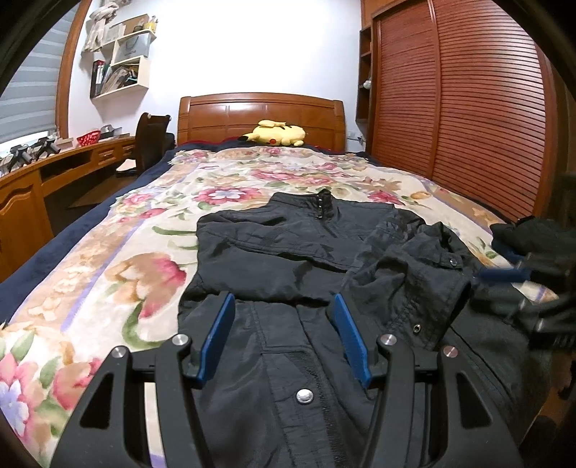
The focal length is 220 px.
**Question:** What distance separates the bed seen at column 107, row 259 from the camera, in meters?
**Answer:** 0.315 m

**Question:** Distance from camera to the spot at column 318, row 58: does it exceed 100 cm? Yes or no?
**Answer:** yes

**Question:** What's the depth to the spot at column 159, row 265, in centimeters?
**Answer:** 31.8 cm

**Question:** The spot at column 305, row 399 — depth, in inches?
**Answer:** 5.6 in

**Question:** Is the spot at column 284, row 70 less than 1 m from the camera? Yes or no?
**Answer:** no

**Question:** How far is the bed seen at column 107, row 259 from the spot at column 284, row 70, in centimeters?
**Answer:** 200.2 cm

